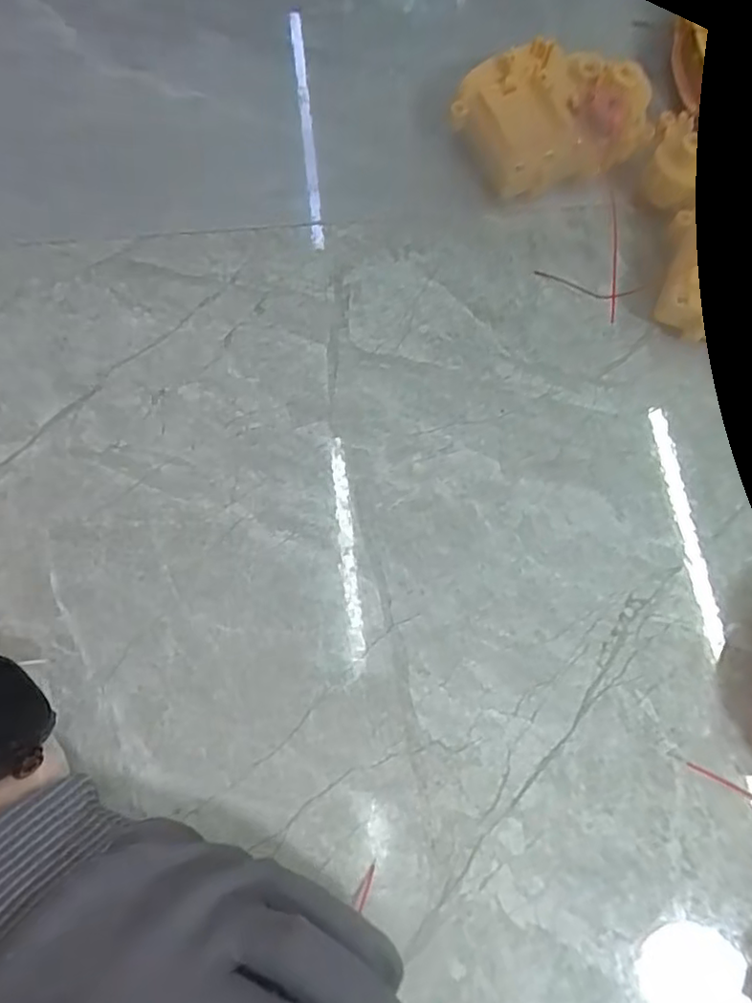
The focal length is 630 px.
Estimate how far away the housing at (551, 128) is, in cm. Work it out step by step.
Edge pixels: (450, 118), (649, 119)
Actual span: about 10.7 cm
Span in the image = sqrt((649 - 450)^2 + (119 - 118)^2) = 199 px
Distance = focal length * actual span / span in the image = 630 * 10.7 / 199 = 33.9 cm
